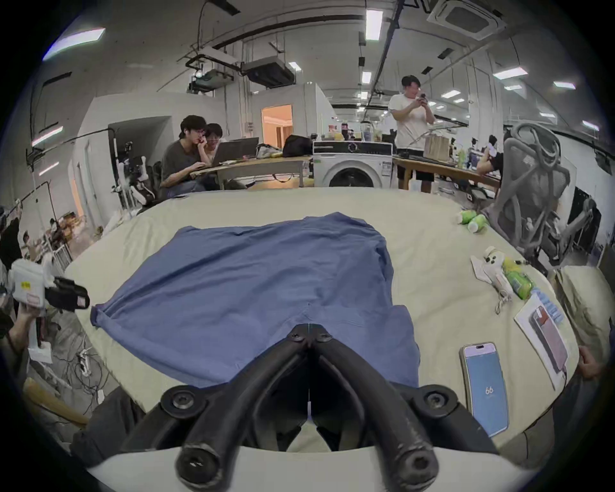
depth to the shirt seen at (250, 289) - 309 millimeters
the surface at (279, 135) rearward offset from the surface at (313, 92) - 983 millimeters
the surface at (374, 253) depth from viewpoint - 349 millimeters
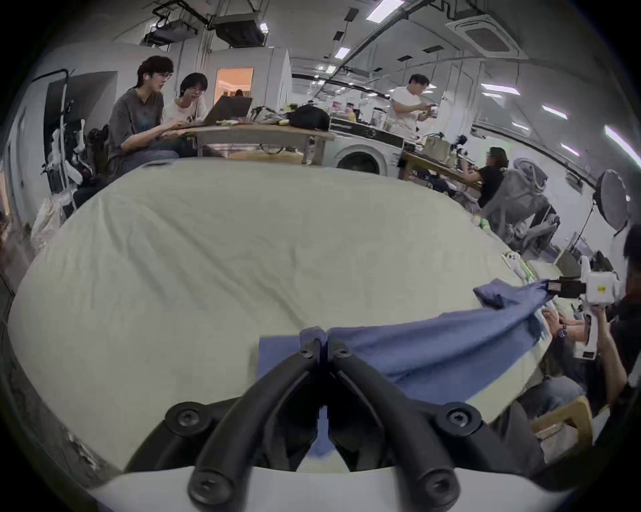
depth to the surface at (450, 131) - 4290 millimeters
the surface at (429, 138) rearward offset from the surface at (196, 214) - 902 millimeters
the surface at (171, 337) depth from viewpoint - 171 millimeters
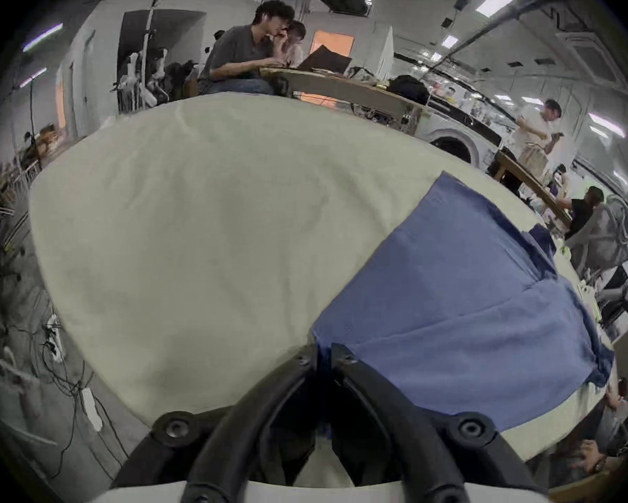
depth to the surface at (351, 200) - 199 millimeters
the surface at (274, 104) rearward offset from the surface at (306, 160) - 302 millimeters
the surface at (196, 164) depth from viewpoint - 200 millimeters
